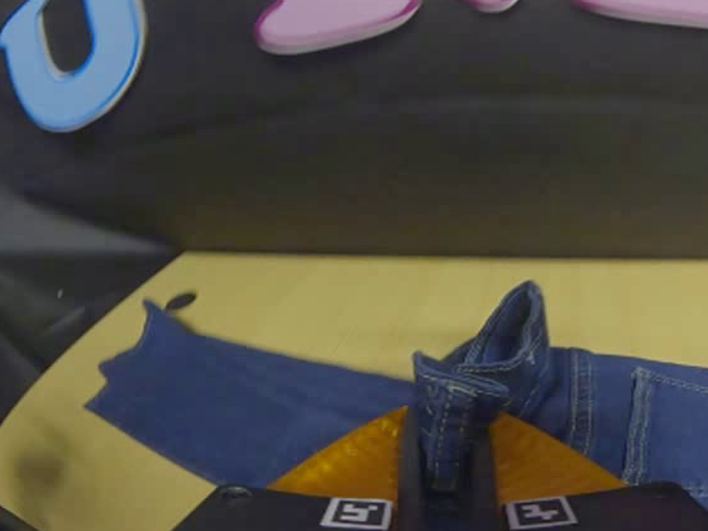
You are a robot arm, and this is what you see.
Depth of the point at (x=501, y=441) from the viewer (centimetres)? 10.5 centimeters.
Depth of the point at (x=388, y=474) from the viewer (centimetres)? 9.0 centimeters.
From the camera, how far is the point at (x=397, y=445) (centimetres)? 10.9 centimeters.
How far away does the point at (x=410, y=483) sit from the point where this was shot (centimetres)? 8.4 centimeters.
what is distance of the point at (x=540, y=472) to the camera
Give it in centimetres. 8.1 centimeters.
